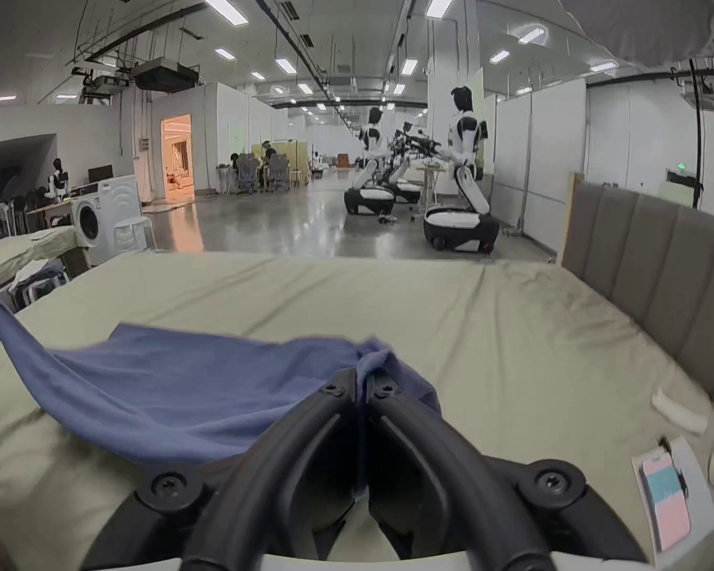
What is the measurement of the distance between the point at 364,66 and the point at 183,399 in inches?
374.40

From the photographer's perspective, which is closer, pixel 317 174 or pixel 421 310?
pixel 421 310

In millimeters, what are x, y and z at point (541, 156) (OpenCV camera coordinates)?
(2078, -1398, 2345)

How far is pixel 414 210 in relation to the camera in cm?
431.9

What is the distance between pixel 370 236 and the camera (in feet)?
9.77

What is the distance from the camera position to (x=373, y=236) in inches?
115.51

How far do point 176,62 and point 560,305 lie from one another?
8.09 m

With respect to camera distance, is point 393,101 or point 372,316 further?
point 393,101

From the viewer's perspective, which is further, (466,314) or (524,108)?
(524,108)

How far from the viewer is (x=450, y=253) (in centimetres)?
243.7

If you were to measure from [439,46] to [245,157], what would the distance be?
5.33 m

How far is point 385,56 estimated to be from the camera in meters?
6.34

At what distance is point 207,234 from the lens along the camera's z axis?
3.15 m

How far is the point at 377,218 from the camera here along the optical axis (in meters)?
3.73

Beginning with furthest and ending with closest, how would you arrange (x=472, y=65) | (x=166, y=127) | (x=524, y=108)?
(x=166, y=127)
(x=472, y=65)
(x=524, y=108)

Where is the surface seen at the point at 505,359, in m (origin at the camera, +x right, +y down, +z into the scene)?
(0.283, 0.147, 0.465)

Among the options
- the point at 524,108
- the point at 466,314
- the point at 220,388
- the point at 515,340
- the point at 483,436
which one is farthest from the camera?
the point at 524,108

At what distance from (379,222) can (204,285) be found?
2.98 metres

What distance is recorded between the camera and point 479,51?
4.06 m

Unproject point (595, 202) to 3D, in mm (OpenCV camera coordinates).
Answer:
(817, -260, 661)

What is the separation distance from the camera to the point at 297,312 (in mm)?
626

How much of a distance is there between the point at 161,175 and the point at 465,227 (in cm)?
814.9

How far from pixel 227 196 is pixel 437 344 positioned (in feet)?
22.67
